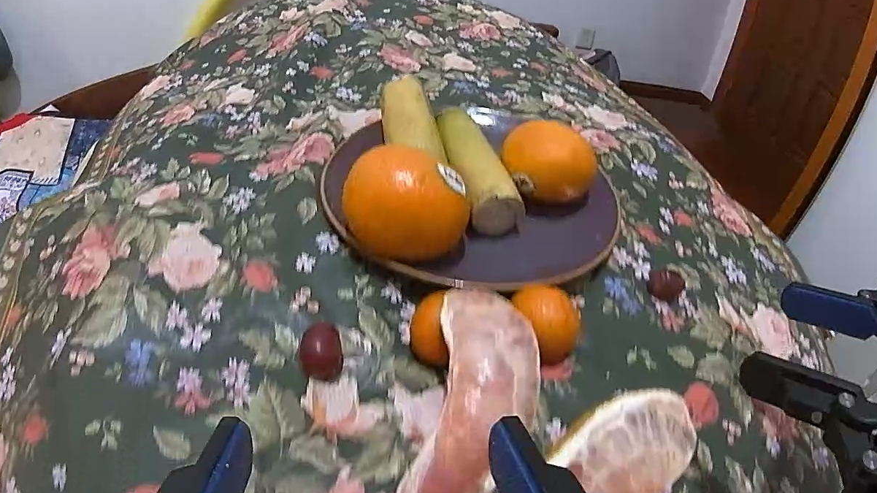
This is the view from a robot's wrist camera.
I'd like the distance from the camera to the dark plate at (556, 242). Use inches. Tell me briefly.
The distance between the lens and the dark plate at (556, 242) is 9.9 in.
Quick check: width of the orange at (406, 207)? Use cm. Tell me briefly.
The orange at (406, 207) measures 6.3 cm across.
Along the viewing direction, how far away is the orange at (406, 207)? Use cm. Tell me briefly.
From the lens, the orange at (406, 207) is about 20.6 cm away.
